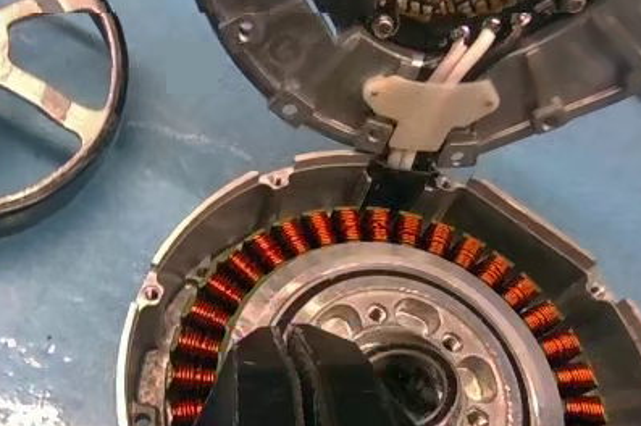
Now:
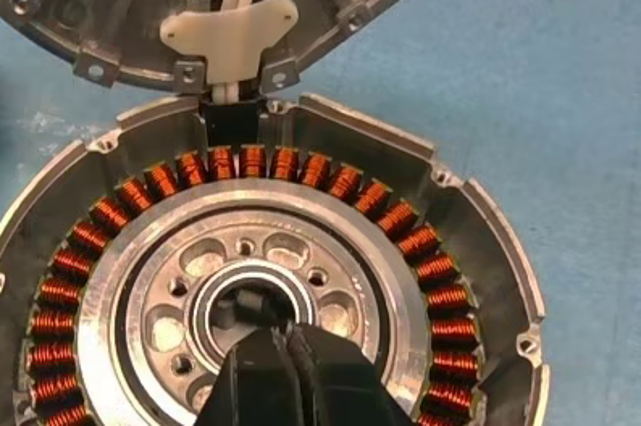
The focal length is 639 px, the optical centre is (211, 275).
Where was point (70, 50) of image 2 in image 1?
[271, 85]
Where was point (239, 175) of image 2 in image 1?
[394, 240]
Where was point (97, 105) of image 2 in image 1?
[239, 129]
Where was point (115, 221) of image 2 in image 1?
[271, 258]
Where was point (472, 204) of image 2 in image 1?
[623, 322]
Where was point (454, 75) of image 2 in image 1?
[579, 182]
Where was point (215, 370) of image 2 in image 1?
out of view
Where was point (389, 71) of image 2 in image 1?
[519, 164]
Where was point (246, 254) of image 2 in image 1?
[385, 318]
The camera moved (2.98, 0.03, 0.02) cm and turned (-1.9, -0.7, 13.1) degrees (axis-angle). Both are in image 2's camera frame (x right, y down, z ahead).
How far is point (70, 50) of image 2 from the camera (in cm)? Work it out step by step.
Match in image 1: (271, 85)
Lens distortion: small
With the camera's turn undone = (271, 85) rotated by (1.9, 0.7, -13.1) degrees = (232, 52)
Parallax in x = 232 - 70 = 162 px
Pixels from centre = 232 - 211 = 21 px
Depth = (focal length × move right - pixels from centre × move ahead) / parallax = (639 × 2.98 - 21 × 0.02) / 162 = (1904.22 - 0.42) / 162 = 1903.8 / 162 = 11.8 cm
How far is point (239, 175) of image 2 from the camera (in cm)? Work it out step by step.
Match in image 1: (394, 240)
Lens distortion: small
With the camera's turn undone = (394, 240) rotated by (1.9, 0.7, -13.1) degrees = (388, 177)
Parallax in x = 388 - 239 = 149 px
Pixels from centre = 388 - 211 = 177 px
Depth = (focal length × move right - pixels from centre × move ahead) / parallax = (639 × 2.98 - 177 × 0.02) / 149 = (1904.22 - 3.54) / 149 = 1900.68 / 149 = 12.8 cm
